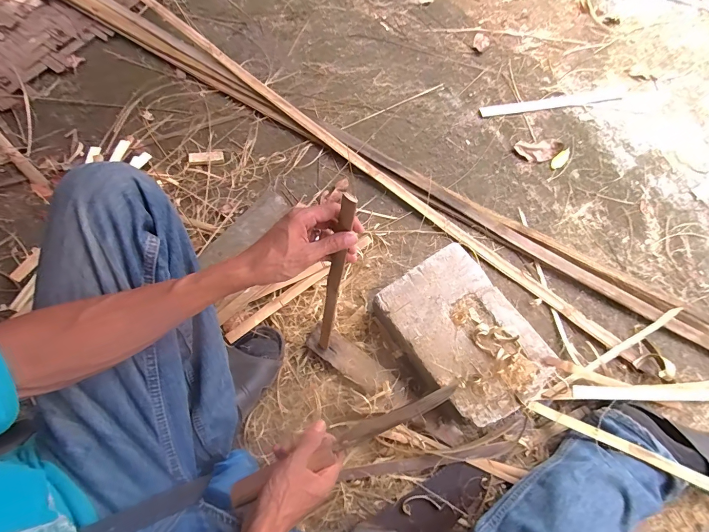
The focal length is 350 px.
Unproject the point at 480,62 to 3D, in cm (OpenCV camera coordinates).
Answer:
(33.7, -54.4, 92.8)

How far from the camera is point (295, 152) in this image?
2.653ft

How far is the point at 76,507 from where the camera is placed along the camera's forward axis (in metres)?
0.333

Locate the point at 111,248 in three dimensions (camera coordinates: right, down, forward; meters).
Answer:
(-0.258, -0.019, 0.368)

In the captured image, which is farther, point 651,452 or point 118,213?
point 651,452

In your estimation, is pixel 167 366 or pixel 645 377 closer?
pixel 167 366

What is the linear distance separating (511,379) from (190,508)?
483mm

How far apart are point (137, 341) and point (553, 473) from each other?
601mm

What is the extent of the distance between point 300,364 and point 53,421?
364 millimetres

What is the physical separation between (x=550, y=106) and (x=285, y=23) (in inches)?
28.50

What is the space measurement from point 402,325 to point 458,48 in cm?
79.3

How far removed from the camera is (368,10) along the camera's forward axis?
37.90 inches

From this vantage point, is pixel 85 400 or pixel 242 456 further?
pixel 242 456

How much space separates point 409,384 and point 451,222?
356 mm

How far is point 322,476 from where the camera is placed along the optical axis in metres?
0.418

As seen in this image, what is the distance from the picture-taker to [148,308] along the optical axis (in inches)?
13.46

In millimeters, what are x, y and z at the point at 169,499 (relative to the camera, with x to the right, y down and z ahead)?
(-200, 253, 376)

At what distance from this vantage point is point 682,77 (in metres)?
0.930

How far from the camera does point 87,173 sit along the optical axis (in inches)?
14.45

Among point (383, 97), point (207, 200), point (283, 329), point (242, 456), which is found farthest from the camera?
point (383, 97)

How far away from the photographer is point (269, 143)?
2.669 ft

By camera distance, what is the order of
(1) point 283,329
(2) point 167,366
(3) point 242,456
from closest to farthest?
(2) point 167,366
(3) point 242,456
(1) point 283,329

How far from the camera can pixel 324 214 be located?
405 mm
